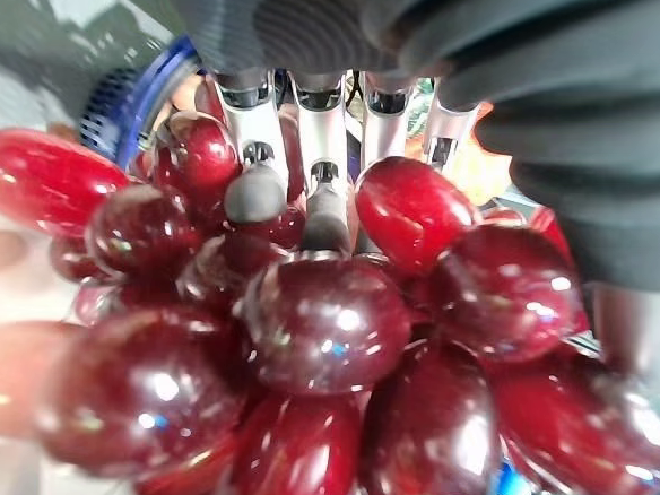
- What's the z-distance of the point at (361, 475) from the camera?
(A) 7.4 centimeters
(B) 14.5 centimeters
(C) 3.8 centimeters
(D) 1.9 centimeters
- (A)
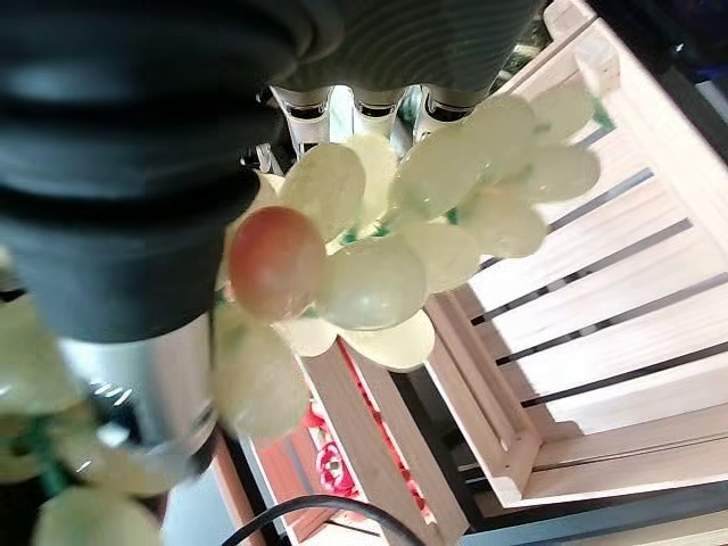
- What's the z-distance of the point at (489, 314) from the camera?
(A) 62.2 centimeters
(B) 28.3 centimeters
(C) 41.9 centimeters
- (A)
